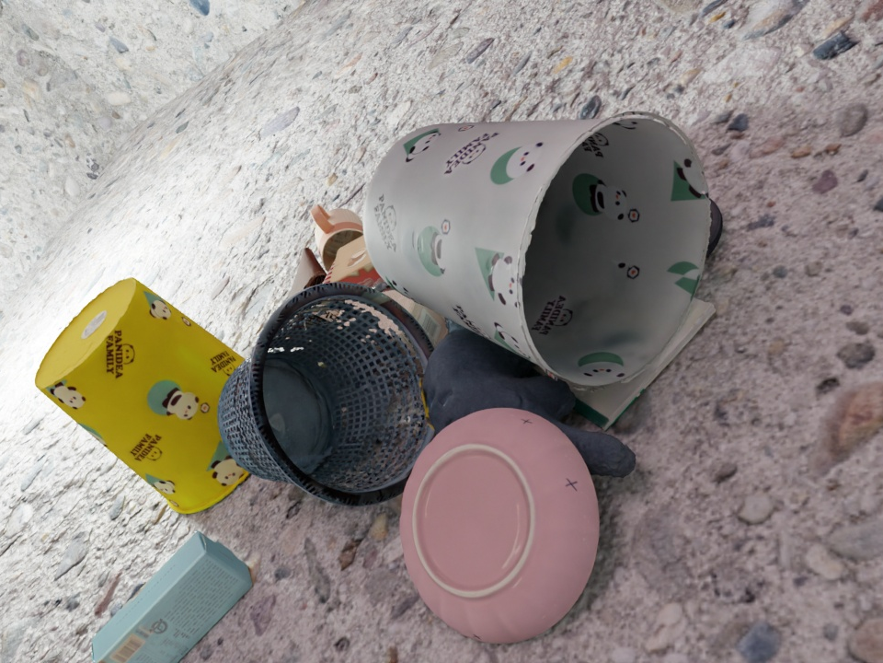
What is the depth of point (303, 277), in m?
1.231
